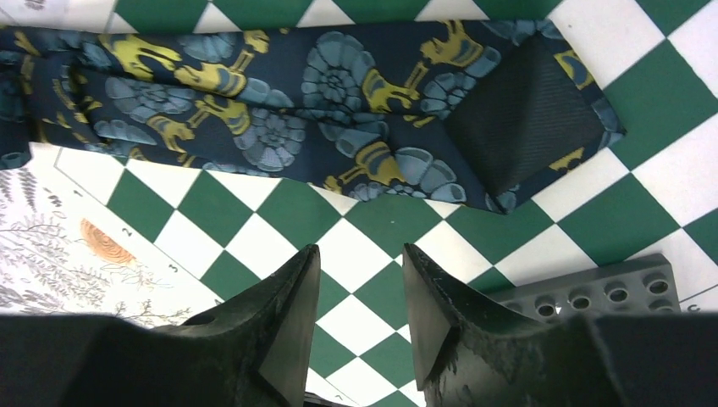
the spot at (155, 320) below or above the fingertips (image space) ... below
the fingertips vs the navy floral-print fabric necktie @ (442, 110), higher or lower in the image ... lower
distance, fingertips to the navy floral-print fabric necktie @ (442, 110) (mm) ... 68
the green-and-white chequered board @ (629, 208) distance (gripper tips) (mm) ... 123
